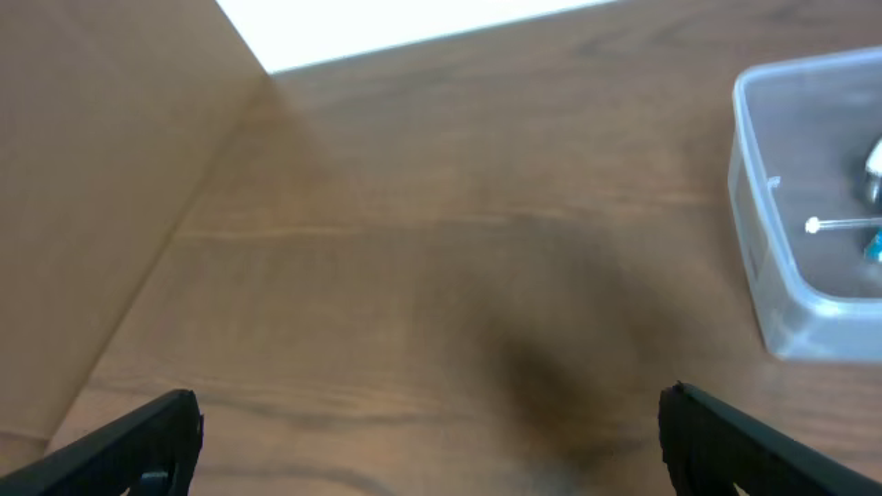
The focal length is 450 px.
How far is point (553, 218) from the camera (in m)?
0.412
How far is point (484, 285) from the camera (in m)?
0.393
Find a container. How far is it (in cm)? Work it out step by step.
Position in the image: (806, 98)
Endpoints: (804, 59), (804, 358)
Apparent span = 358 - 59 = 299 px
Actual span ≈ 19.6 cm
Distance = focal length · actual span / apparent span = 450 · 19.6 / 299 = 29.5 cm
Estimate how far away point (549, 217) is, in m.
0.413
